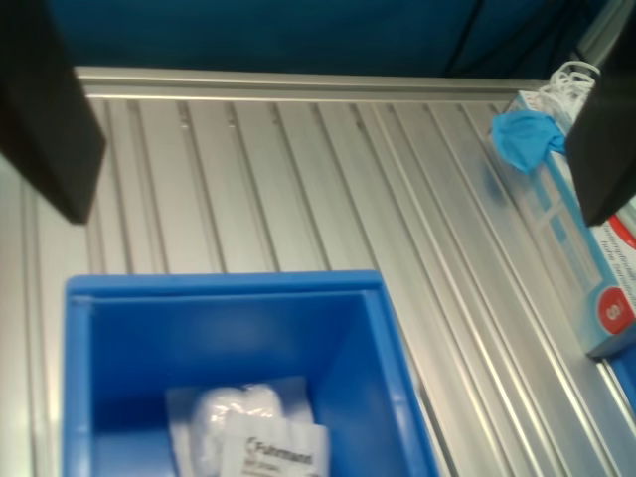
Operator: Please determine whether the surface at (2, 407) is closer to the camera than the surface at (126, 236). (Y/N)
Robot: Y
Operator: Between the surface at (320, 456) and the surface at (366, 60), which is nearer the lens?
Robot: the surface at (320, 456)
Operator: How far into the scene is the surface at (563, 79), counting from the camera? No need to be exact.
Robot: 23 inches
Operator: What's the camera's distance to the surface at (280, 59)? No need to be exact.
Robot: 25 inches
Operator: please estimate depth for the surface at (149, 325)
No need to be exact.
Robot: 12 inches
